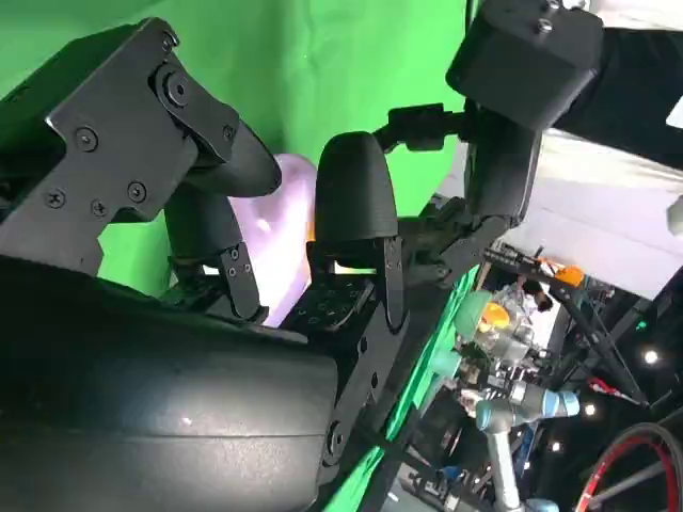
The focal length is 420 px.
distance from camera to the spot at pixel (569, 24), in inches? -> Approximately 6.2 inches.
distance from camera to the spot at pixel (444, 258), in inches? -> Approximately 8.2 inches.
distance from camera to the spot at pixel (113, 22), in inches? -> Approximately 6.7 inches.
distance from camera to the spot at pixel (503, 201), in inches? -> Approximately 8.1 inches.
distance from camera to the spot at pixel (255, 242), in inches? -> Approximately 10.8 inches.
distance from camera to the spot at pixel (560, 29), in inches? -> Approximately 6.1 inches.
